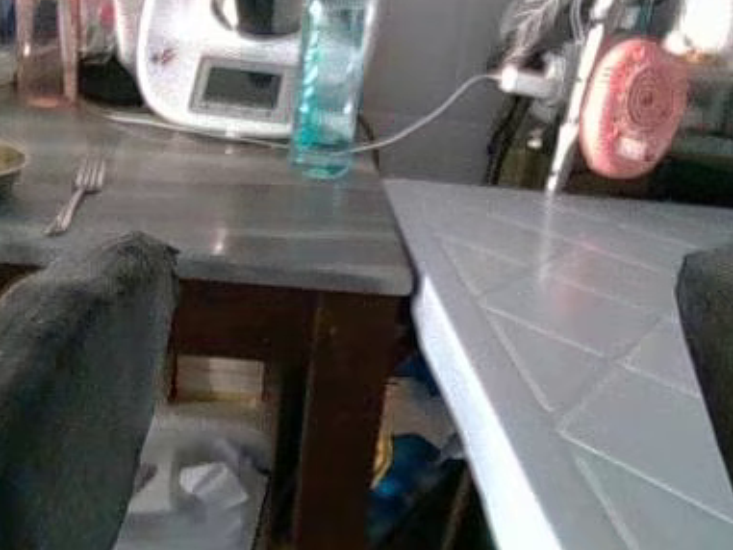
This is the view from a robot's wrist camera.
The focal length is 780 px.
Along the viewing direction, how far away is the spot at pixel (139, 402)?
8.8 centimeters
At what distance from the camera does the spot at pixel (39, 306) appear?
7.2 centimeters
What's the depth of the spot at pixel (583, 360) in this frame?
47.7 centimeters
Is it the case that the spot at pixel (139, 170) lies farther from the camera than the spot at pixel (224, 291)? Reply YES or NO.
YES
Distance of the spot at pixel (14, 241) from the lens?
56.5 centimeters
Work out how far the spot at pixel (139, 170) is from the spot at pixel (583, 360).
50.3 centimeters
